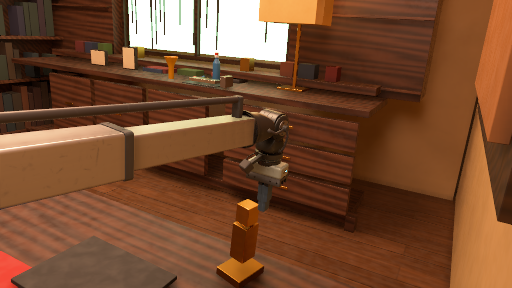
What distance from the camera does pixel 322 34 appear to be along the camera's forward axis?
8.663 feet

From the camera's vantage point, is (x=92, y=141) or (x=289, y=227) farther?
(x=289, y=227)

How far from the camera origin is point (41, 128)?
12.319ft

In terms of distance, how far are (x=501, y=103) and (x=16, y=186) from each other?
68.9 cm

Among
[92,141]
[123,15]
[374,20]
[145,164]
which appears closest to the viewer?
[92,141]

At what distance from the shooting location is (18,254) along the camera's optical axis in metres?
1.132

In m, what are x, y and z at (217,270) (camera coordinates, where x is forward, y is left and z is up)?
(1.081, 0.111, -0.363)

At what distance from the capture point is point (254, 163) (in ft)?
2.908

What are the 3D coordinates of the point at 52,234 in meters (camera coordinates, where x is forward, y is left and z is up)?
(1.248, 0.674, -0.300)

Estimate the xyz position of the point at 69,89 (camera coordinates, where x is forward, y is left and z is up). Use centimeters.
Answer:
(320.9, 159.0, 46.5)

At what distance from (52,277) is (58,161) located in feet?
2.193

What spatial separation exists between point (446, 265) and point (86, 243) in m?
1.837

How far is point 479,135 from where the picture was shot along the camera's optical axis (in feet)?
6.684

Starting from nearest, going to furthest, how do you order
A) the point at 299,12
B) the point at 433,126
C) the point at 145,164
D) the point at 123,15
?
the point at 145,164 < the point at 299,12 < the point at 433,126 < the point at 123,15

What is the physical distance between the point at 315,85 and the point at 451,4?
1108mm

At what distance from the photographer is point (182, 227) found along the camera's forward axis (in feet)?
4.399

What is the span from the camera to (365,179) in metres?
3.188

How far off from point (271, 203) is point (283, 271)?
5.038 ft

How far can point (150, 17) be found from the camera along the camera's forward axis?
345.4 cm

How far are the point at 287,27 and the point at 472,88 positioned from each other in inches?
55.08

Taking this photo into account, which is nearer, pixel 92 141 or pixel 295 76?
pixel 92 141

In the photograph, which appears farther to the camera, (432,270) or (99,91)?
(99,91)

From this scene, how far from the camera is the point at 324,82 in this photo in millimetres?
2528
